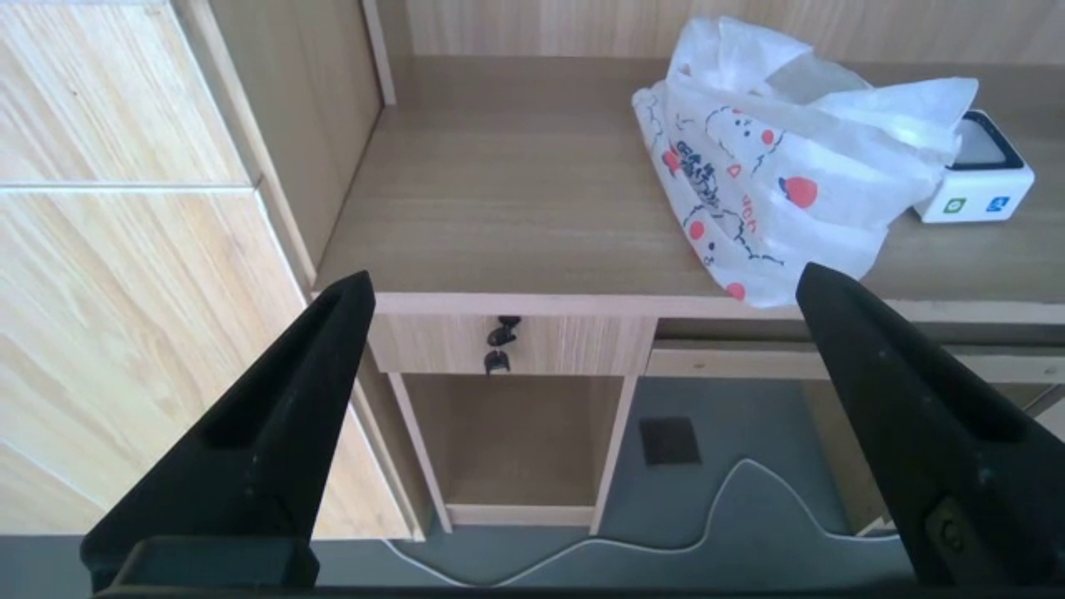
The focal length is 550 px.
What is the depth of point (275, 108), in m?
0.394
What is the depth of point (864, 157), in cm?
38.0
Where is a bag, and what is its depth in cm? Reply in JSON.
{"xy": [766, 183], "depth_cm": 41.1}
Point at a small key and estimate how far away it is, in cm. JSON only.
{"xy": [498, 341], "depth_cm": 50.3}
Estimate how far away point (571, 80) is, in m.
0.697
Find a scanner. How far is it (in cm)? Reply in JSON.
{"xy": [982, 167], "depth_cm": 51.0}
